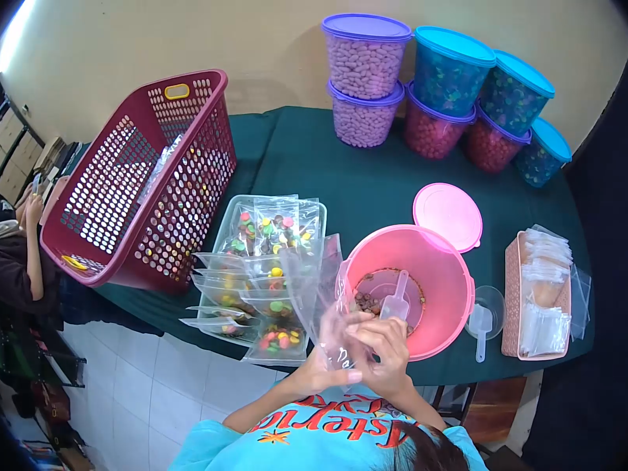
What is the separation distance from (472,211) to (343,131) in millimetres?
420

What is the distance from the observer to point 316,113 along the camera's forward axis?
2.401 ft

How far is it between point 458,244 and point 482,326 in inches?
8.32

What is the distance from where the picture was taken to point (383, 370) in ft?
0.737

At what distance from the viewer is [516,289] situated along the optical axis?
40.2cm

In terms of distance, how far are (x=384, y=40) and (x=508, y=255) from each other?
593 mm

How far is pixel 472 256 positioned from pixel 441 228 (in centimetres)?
11.3

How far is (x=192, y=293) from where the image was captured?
0.545 m

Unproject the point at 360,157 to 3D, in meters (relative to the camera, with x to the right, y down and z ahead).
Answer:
(0.133, -0.223, 0.652)

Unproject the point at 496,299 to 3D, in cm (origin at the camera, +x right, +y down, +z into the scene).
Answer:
(42.2, 15.3, 42.6)

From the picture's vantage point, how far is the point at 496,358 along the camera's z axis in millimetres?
401

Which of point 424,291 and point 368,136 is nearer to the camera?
point 424,291

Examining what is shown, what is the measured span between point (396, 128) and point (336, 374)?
0.703 meters

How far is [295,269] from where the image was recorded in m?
0.456

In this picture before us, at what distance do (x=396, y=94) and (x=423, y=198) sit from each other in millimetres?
285

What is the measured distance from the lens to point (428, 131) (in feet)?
1.791

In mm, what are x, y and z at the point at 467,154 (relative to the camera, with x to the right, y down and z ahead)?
(484, -253, 615)

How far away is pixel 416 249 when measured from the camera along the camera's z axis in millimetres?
530

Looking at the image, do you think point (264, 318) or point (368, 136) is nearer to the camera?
point (264, 318)

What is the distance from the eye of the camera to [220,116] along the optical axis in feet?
1.634
